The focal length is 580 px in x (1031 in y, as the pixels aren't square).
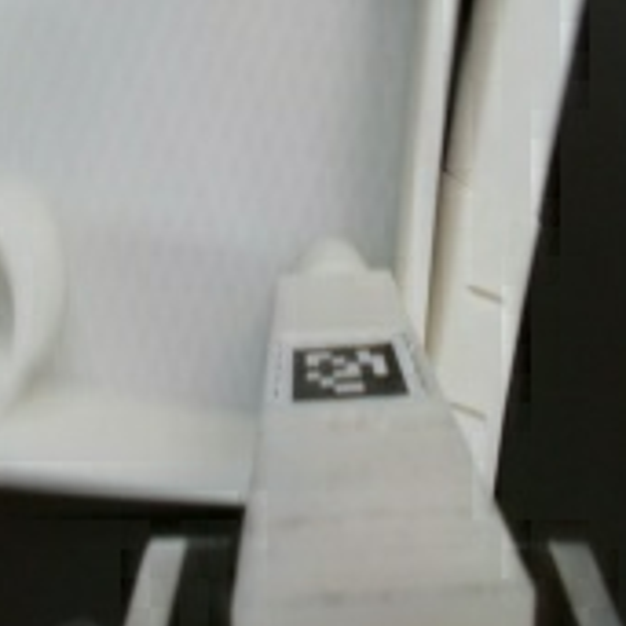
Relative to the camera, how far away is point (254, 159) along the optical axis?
18.4 centimetres

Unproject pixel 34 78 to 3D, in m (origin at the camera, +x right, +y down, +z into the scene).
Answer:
(-0.086, -0.041, 0.181)

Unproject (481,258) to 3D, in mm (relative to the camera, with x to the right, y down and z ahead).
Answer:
(48, -9, 163)

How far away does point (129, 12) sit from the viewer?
17.8cm

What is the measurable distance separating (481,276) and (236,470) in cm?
7.9

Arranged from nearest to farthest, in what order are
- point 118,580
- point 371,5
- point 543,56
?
1. point 543,56
2. point 371,5
3. point 118,580

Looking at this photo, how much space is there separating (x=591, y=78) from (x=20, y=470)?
18.7cm

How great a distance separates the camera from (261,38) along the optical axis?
0.587 feet

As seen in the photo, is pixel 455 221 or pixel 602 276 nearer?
pixel 455 221

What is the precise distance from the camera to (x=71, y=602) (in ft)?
0.68

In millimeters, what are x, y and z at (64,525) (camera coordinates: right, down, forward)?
(-85, 41, 203)

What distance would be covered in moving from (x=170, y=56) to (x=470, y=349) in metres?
0.10

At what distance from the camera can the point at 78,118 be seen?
183 mm

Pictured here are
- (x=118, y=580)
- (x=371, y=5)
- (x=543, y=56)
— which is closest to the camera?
(x=543, y=56)

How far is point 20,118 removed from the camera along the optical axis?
0.18 metres

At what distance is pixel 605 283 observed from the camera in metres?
0.19

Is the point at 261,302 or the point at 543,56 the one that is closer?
the point at 543,56

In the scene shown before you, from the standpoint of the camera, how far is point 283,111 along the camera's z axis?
0.18 m

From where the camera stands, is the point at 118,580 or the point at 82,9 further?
the point at 118,580

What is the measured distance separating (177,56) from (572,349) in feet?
0.46

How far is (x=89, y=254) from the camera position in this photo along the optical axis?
0.619 ft

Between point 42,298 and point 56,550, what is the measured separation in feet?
0.18
